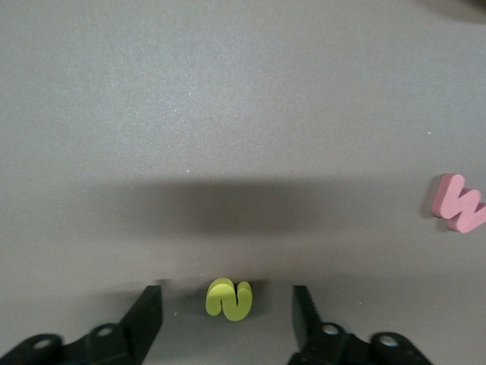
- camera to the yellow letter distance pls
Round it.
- The depth is 15 cm.
